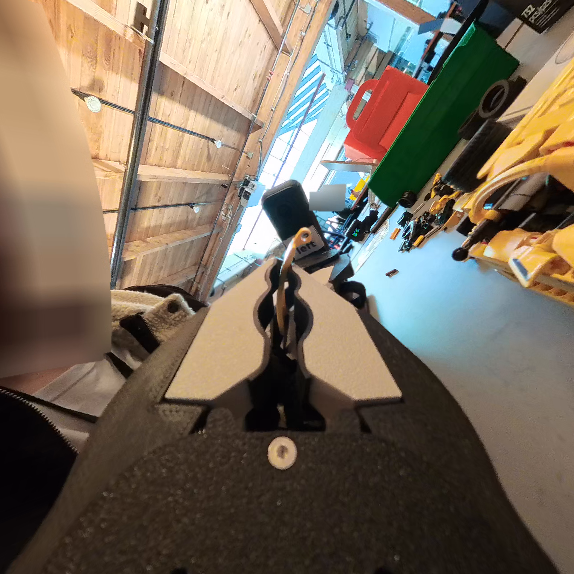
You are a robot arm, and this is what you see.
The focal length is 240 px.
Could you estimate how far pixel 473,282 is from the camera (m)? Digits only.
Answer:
0.18
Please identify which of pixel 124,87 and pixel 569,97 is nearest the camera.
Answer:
pixel 569,97
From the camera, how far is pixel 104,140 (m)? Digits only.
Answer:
2.64
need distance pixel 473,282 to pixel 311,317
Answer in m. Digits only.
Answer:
0.16
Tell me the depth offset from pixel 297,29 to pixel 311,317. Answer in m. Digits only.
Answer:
-4.06
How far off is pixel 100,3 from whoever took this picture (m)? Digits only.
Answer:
1.96
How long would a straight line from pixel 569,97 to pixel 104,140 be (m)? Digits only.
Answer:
3.65
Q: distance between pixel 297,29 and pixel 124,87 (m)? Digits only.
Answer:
3.43
